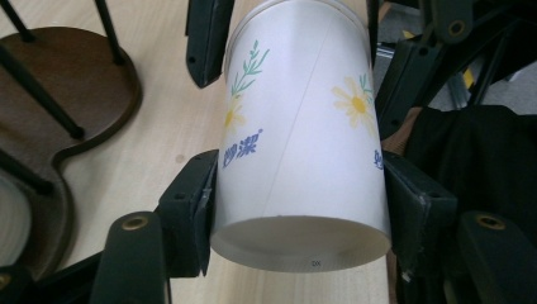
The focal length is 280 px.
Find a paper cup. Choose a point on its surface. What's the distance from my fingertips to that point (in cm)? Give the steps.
Where the fingertips would meet: at (292, 170), depth ≈ 11.4 cm
Paper cup: at (303, 219), depth ≈ 6.0 cm
Ahead = object depth - fingertip depth = 6.0 - 11.4 = -5.4 cm
Right of the fingertips ≈ -0.2 cm
Down from the fingertips ≈ 0.7 cm
Distance = sqrt(ahead^2 + right^2 + down^2) = sqrt((-5.4)^2 + (-0.2)^2 + 0.7^2) = 5.4 cm
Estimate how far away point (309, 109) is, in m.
0.070
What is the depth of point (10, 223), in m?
0.131
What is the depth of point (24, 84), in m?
0.125
